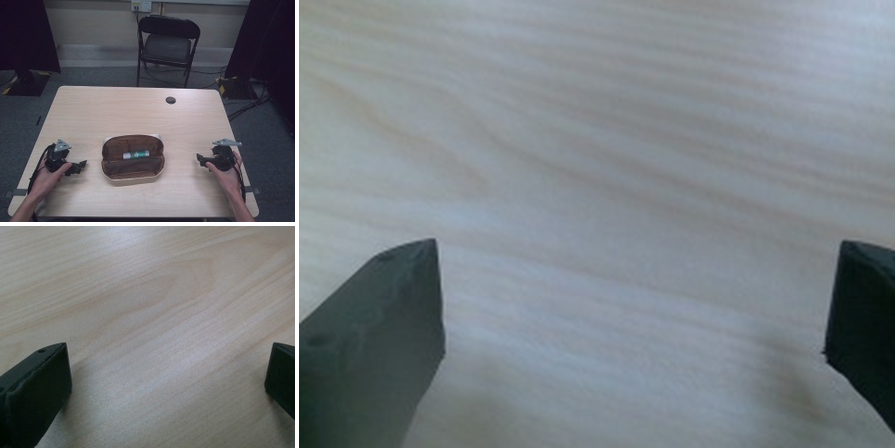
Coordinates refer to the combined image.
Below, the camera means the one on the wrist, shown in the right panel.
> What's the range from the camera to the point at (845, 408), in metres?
0.116 m.
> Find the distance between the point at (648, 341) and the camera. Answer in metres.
0.124 m.
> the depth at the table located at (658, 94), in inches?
6.3 in.
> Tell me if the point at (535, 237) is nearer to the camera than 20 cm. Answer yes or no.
Yes.
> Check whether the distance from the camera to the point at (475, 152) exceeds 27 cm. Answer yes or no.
No.
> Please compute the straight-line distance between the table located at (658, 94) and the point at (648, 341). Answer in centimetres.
7.5 cm.
